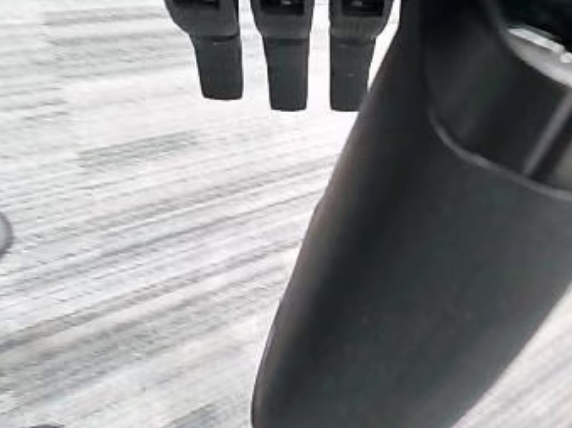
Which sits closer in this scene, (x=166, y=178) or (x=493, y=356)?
(x=493, y=356)

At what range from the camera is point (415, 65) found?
61 mm

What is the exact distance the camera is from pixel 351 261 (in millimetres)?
76

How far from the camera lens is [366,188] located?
71 millimetres

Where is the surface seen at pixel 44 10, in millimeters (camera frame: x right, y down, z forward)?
(-260, -221, 564)

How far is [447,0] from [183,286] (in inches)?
23.08

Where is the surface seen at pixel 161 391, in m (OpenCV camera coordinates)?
(-0.136, 0.195, 0.610)

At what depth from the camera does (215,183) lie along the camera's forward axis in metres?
0.628

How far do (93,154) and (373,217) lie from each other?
1.837 ft

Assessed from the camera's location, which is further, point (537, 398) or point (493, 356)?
point (537, 398)

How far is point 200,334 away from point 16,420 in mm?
192

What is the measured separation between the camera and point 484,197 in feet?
0.203

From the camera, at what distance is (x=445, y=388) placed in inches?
3.29

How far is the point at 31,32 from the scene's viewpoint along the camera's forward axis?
560 millimetres

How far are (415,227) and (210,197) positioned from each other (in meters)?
0.569

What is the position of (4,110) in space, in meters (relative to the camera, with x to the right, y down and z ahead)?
(-0.290, -0.109, 0.553)

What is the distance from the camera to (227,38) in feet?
0.434

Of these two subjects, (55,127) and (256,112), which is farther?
(256,112)

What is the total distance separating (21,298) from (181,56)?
0.312 metres

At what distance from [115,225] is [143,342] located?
0.435 feet

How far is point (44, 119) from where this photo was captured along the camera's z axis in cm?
56.5

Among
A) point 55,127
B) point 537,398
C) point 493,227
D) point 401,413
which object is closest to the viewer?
point 493,227

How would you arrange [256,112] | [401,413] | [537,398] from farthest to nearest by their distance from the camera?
[537,398], [256,112], [401,413]
